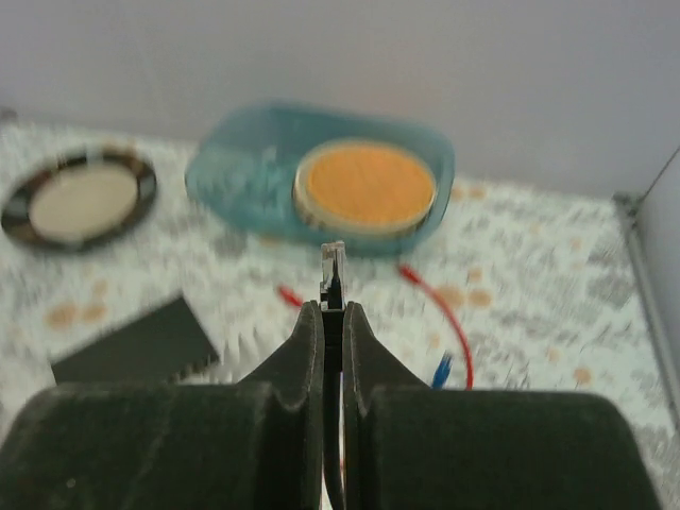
how far away is the grey box near 133,342 from the camera in this shot
(Unit: inches) Leave out the unit.
Answer: 18.7
how far away is the spot at pixel 151,339 from the camera in this shot
(Unit: inches) Leave out the unit.
Answer: 18.8
how far away is the spot at pixel 253,138 from the camera in this shot
(Unit: inches) Leave out the unit.
Answer: 27.4
how far away is the spot at pixel 80,217 from the camera in this shot
(Unit: inches) Leave out the unit.
Answer: 24.6
